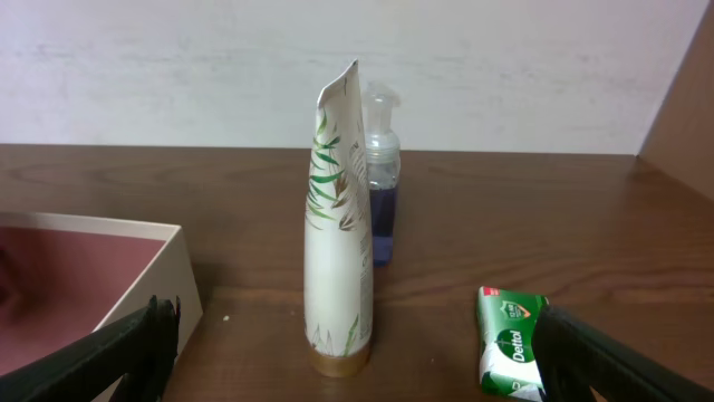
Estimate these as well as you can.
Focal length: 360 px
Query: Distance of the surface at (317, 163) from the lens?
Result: 7.1 inches
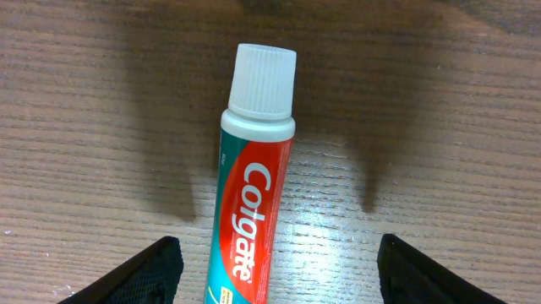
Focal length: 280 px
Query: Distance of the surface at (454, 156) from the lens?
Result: 3.8 inches
